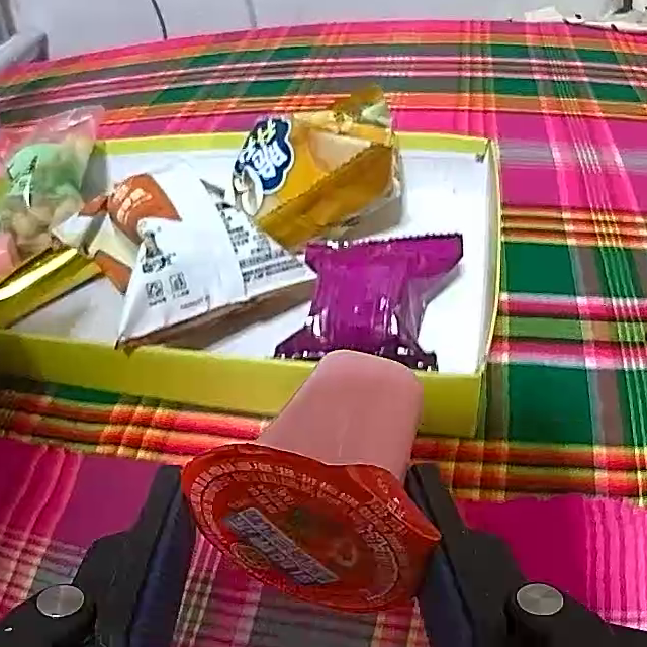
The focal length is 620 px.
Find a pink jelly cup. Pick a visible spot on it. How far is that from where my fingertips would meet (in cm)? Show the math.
Where the fingertips would meet: pixel (298, 490), depth ≈ 12.9 cm
Pink jelly cup: pixel (346, 432), depth ≈ 11.2 cm
Forward = object depth − fingertip depth = 11.2 − 12.9 = -1.7 cm
Right of the fingertips ≈ 0.9 cm
Down from the fingertips ≈ -1.6 cm
Total distance = √(forward² + right² + down²) = √((-1.7)² + 0.9² + (-1.6)²) = 2.5 cm
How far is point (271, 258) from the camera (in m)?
0.242
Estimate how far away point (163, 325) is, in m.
0.220
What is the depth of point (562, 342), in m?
0.230
